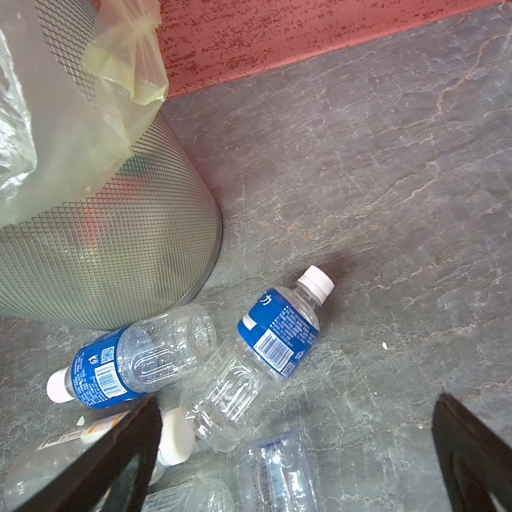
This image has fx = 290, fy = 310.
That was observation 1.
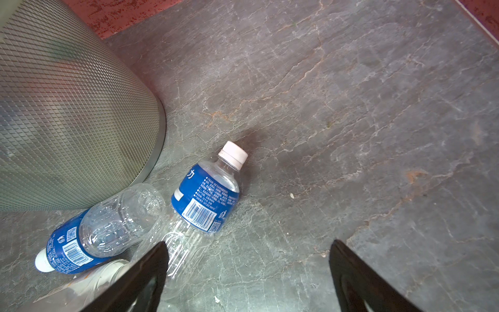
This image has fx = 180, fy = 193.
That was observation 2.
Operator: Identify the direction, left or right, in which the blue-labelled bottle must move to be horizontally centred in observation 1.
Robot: right
